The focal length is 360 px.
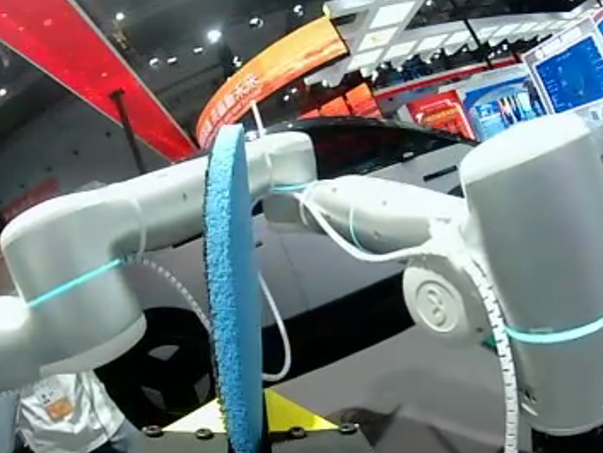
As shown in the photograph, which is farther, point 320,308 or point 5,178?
point 5,178

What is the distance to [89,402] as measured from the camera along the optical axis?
3.140 ft

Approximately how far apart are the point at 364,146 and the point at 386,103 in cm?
495.3

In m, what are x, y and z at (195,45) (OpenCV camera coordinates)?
(-1.787, -3.325, 5.789)

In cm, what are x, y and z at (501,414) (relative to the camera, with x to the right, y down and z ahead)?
(35.5, 30.3, 49.0)

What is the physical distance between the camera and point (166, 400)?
2.578 metres

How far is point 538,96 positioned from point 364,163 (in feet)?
20.096

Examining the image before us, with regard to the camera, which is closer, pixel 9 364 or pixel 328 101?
pixel 9 364

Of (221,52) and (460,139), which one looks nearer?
(460,139)

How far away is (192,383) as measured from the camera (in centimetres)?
259.9

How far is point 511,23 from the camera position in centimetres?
659.6

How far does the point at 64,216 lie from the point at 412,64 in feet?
27.608

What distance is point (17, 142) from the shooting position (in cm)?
521.0

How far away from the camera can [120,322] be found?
12.84 inches

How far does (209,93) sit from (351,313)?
5.575 meters

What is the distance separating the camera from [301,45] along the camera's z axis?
6.048 meters

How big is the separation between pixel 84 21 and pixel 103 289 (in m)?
5.690

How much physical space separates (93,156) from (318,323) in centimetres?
513.0

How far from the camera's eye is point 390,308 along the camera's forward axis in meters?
2.774

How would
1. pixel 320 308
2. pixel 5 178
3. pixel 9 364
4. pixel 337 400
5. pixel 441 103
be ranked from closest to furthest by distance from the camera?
pixel 9 364
pixel 337 400
pixel 320 308
pixel 5 178
pixel 441 103

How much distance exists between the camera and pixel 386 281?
2.803m

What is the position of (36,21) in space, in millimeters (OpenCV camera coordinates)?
(-3551, -3082, 3508)

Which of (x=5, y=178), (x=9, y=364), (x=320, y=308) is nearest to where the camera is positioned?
(x=9, y=364)
